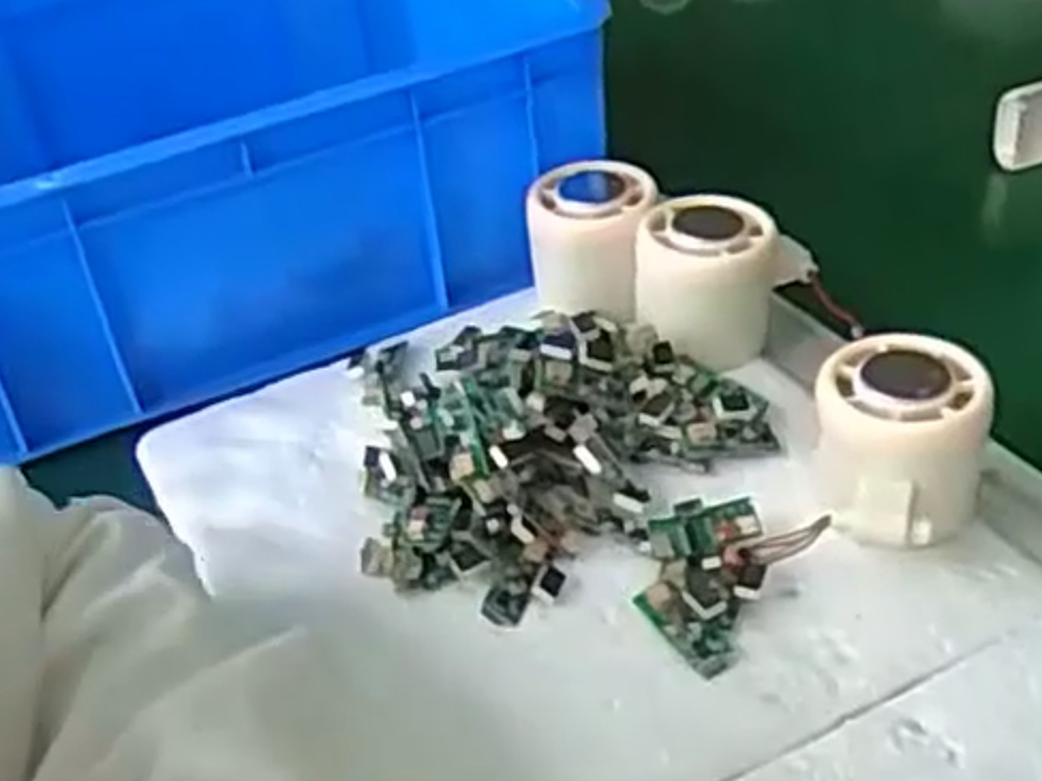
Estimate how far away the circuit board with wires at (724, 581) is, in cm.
44.7
